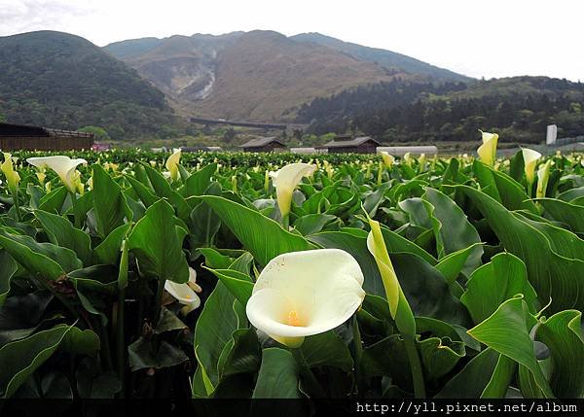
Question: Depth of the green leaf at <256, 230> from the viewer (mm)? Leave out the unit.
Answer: 1153

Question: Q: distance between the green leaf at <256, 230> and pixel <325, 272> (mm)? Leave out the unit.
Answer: 116

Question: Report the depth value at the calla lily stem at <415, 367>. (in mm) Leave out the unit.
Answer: 1142

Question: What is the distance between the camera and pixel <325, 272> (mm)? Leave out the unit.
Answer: 1135

